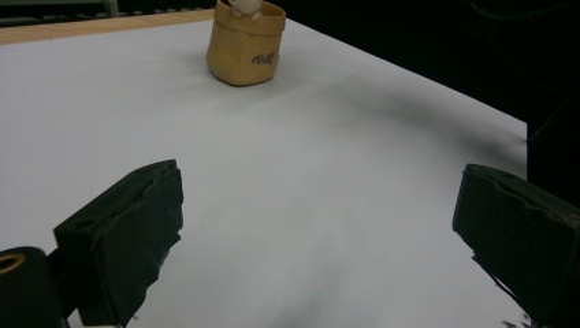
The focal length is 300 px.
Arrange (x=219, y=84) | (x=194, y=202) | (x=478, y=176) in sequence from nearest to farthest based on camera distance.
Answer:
(x=478, y=176)
(x=194, y=202)
(x=219, y=84)

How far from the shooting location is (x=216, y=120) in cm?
28.0

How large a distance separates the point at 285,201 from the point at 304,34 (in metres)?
0.414

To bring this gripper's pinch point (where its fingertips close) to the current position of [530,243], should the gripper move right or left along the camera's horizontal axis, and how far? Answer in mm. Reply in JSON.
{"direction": "right", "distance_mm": 44}

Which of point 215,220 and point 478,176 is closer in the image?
point 478,176

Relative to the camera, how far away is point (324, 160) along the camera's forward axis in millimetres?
270

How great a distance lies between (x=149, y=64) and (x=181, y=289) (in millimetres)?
273

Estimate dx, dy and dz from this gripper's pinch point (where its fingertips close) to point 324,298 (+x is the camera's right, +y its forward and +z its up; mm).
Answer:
(10, 57, -70)

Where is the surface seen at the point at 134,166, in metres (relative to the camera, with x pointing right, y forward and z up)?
(-0.113, 0.216, -0.001)

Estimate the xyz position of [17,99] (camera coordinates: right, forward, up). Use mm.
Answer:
(-225, 243, 54)

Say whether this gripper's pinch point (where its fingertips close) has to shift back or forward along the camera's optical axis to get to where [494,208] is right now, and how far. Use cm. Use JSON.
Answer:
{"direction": "back", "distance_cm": 3.8}

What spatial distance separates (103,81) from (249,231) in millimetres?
223

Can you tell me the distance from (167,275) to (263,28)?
25.3 centimetres

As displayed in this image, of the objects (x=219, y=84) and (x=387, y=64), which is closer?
(x=219, y=84)

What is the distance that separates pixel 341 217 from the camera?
0.727 ft

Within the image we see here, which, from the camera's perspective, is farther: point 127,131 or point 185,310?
point 127,131

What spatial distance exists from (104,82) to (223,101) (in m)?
0.115

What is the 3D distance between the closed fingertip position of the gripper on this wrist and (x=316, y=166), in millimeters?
149

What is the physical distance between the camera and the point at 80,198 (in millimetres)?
185

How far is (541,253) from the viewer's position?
0.063 m

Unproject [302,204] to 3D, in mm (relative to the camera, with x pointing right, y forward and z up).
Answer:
(10, 223, -30)

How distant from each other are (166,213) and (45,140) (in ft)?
0.657

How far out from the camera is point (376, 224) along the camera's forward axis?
0.224m

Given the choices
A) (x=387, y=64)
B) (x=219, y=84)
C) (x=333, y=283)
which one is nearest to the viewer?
(x=333, y=283)

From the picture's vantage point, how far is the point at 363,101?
0.382m

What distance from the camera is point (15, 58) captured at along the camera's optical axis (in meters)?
0.287

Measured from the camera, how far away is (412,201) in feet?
0.834
